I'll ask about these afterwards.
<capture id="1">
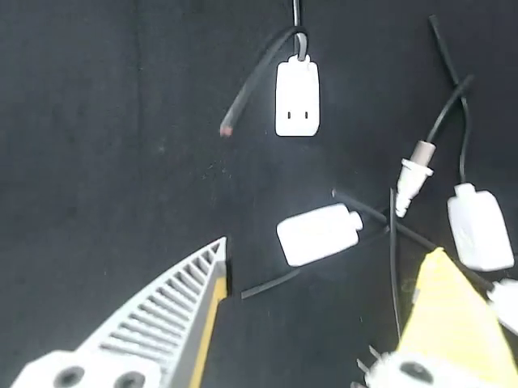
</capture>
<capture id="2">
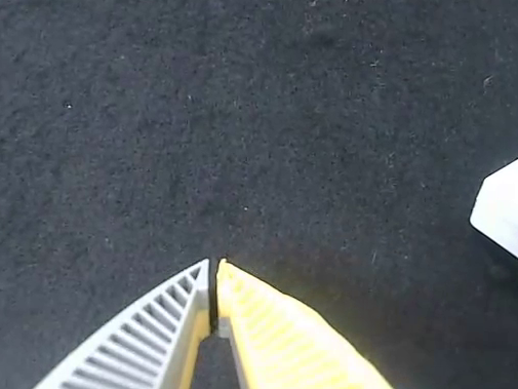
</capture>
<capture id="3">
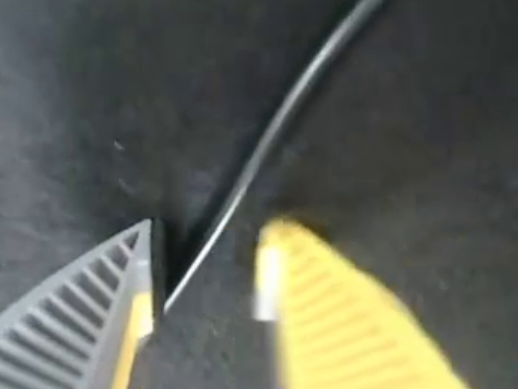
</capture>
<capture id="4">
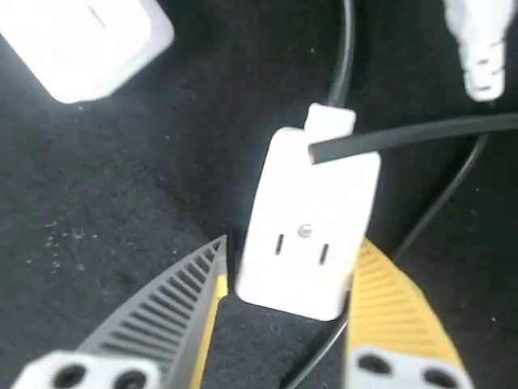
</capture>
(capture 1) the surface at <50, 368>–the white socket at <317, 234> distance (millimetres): 188
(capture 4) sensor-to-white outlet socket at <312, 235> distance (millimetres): 102
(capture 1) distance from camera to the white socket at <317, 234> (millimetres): 240
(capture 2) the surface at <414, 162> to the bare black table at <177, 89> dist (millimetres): 90
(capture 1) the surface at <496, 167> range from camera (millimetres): 258
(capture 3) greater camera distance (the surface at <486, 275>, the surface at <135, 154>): surface at <486, 275>
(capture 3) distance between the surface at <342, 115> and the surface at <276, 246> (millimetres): 24
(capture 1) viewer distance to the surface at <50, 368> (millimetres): 70
